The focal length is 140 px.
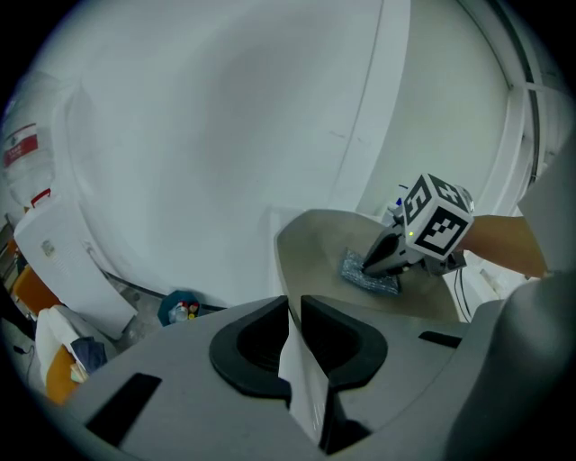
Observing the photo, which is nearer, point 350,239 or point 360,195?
point 350,239

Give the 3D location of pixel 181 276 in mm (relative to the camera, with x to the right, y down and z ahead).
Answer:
(-507, 219, 514)

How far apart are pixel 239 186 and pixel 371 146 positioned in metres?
0.35

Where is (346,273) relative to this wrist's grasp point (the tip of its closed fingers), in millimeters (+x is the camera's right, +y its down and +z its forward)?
(99, 29, 129)

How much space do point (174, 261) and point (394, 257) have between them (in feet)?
2.33

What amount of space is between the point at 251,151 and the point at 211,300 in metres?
0.74

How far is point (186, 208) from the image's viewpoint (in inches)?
13.60

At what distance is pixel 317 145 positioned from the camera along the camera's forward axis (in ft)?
0.94

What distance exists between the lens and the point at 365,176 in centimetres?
33.1

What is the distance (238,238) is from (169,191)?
0.26 m

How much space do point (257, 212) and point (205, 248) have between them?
243mm

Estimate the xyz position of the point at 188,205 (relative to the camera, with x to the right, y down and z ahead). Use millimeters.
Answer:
(-299, -71, 342)

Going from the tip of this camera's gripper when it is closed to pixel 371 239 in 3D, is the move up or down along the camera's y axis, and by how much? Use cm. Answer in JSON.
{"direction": "up", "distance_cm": 3.3}

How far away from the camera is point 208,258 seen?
0.46 metres

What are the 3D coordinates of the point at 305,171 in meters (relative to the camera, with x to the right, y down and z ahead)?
(0.037, -0.144, 0.319)

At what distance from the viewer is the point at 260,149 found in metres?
0.28

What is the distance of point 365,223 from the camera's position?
28.2cm

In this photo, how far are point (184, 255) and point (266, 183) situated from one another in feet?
1.39

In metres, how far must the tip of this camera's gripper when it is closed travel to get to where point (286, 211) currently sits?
0.28

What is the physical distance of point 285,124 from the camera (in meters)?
0.26

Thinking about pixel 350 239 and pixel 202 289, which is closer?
pixel 350 239

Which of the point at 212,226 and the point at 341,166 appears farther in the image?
the point at 212,226

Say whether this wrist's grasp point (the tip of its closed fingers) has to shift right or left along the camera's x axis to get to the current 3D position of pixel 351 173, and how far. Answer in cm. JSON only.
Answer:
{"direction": "right", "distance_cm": 15.3}

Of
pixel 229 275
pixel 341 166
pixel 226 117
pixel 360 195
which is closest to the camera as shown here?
pixel 226 117

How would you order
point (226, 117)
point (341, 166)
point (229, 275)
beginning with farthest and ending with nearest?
1. point (229, 275)
2. point (341, 166)
3. point (226, 117)

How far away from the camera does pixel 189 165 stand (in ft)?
0.93

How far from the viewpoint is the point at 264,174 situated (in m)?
0.32
